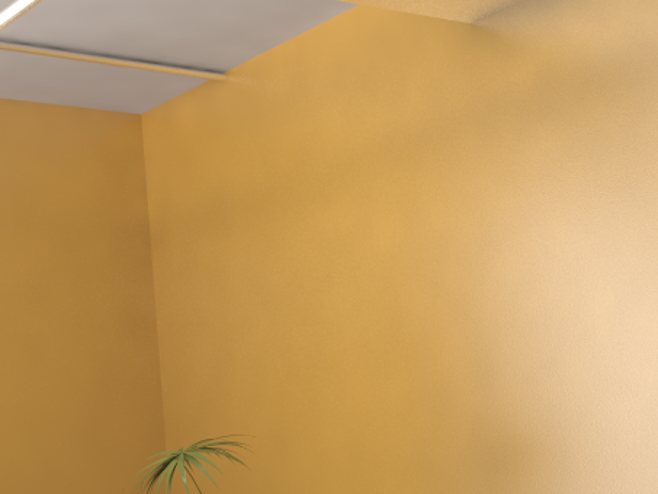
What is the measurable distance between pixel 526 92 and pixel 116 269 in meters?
3.75

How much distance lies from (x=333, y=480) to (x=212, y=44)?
2887 mm

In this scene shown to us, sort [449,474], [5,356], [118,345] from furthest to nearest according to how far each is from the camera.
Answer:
[118,345] > [5,356] > [449,474]

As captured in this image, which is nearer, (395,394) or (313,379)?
(395,394)

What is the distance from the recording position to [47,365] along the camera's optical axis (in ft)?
29.1

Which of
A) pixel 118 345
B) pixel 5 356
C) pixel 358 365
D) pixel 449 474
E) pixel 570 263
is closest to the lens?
pixel 570 263

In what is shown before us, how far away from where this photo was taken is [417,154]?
7.45m

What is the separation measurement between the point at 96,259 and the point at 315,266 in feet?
6.51

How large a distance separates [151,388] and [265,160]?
79.0 inches

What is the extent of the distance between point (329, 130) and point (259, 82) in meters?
0.82

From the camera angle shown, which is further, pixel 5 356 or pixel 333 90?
pixel 5 356

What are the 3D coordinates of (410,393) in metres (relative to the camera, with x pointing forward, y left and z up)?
(7.42, -0.47, -0.84)

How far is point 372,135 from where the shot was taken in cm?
775

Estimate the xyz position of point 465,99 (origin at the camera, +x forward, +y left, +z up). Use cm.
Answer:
(718, -75, 81)

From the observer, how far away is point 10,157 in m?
8.99

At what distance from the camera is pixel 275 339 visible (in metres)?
8.41

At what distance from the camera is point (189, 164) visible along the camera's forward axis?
9.25 m

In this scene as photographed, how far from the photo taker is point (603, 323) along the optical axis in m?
6.39

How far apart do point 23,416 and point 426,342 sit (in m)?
3.02

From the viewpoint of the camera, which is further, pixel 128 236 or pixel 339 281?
pixel 128 236

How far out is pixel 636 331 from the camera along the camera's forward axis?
6.24m

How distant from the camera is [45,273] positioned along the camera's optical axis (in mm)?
8991

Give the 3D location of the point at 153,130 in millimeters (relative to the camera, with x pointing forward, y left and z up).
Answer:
(9637, 1317, 873)
